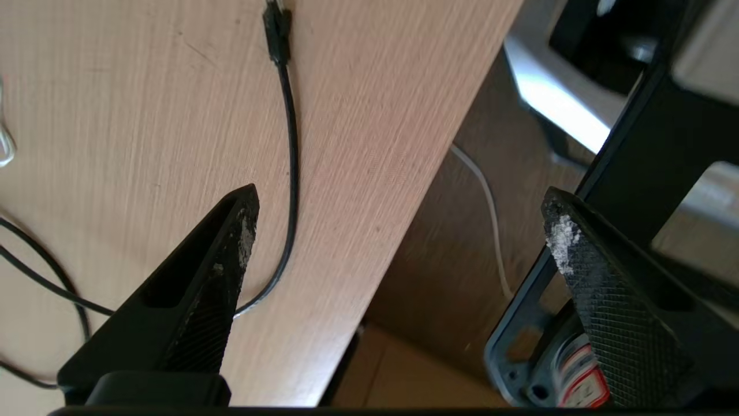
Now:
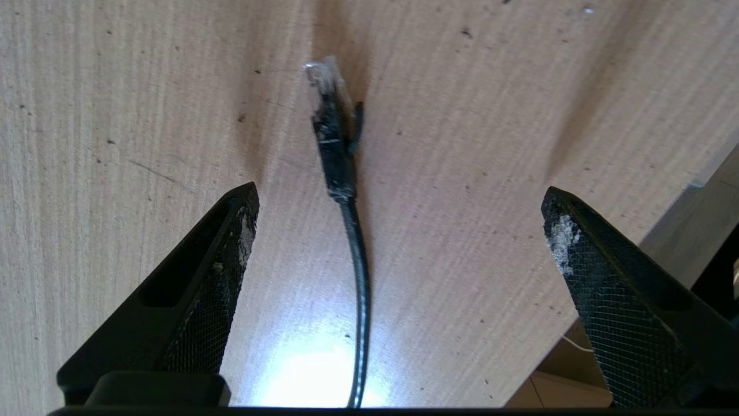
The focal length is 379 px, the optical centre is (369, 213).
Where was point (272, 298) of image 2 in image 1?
[247, 144]
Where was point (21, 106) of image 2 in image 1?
[148, 11]
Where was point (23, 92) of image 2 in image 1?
[150, 4]
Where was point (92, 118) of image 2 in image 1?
[175, 19]
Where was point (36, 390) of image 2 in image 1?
[117, 202]
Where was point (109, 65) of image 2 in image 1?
out of view
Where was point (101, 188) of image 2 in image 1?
[172, 59]
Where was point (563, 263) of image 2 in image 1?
on the gripper
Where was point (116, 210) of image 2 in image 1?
[177, 73]
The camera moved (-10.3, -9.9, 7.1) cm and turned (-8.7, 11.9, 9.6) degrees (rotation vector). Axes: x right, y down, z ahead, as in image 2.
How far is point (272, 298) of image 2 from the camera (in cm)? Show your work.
Match in image 1: (247, 144)
Lens distortion: small
With the camera's turn undone = (247, 144) rotated by (8.7, -11.9, -9.6) degrees = (129, 104)
Parallax in y = 104 - 298 = -194 px
Pixels from centre = 104 - 213 = -109 px
Depth = (focal length * move down - pixels from centre * move ahead) / parallax = (379 * (-9.9) - (-109) * 7.1) / (-194) = (-3752.1 - (-773.9)) / (-194) = -2978.2 / (-194) = 15.4 cm
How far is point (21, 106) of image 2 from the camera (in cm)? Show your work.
Match in image 1: (148, 11)
Lens distortion: small
With the camera's turn undone = (148, 11) rotated by (8.7, -11.9, -9.6) degrees = (-56, -57)
Parallax in y = -57 - 106 = -163 px
Pixels from centre = -57 - 213 = -270 px
Depth = (focal length * move down - pixels from centre * move ahead) / parallax = (379 * (-9.9) - (-270) * 7.1) / (-163) = (-3752.1 - (-1917)) / (-163) = -1835.1 / (-163) = 11.3 cm
